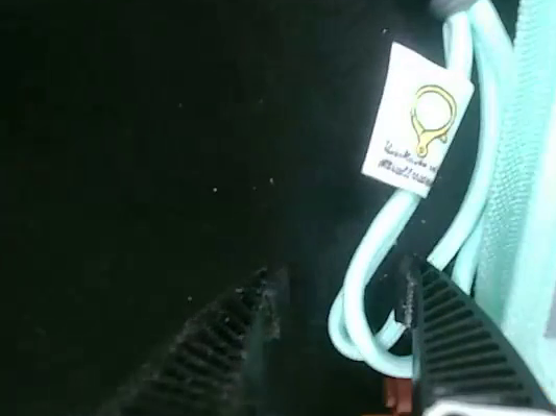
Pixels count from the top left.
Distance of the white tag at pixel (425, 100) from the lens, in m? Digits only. 0.099
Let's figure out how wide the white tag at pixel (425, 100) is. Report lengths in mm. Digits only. 18
